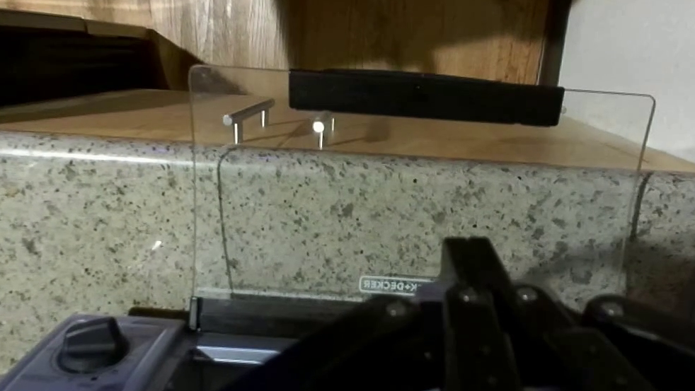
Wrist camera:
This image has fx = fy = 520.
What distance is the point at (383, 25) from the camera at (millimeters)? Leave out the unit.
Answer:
1163
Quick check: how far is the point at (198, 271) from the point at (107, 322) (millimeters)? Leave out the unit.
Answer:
87
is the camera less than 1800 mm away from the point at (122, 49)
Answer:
Yes
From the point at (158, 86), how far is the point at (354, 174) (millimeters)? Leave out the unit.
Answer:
991
